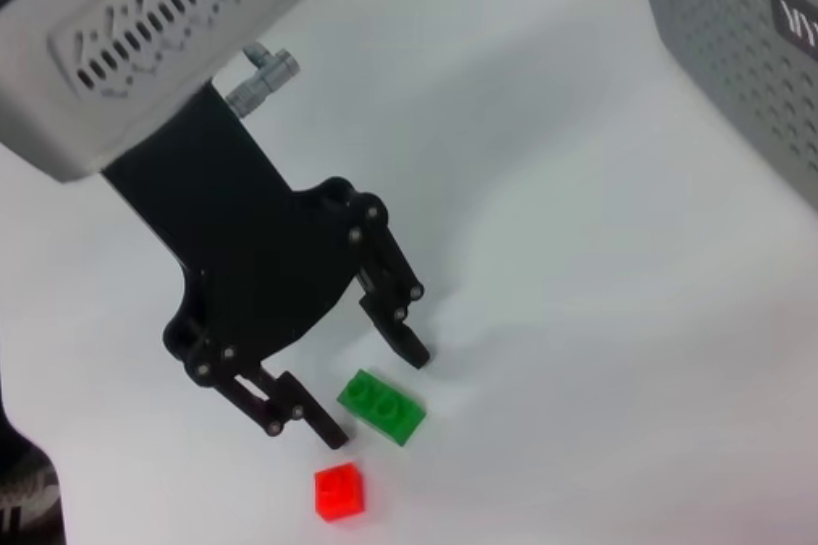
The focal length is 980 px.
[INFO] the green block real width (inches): 0.7
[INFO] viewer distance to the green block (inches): 14.6
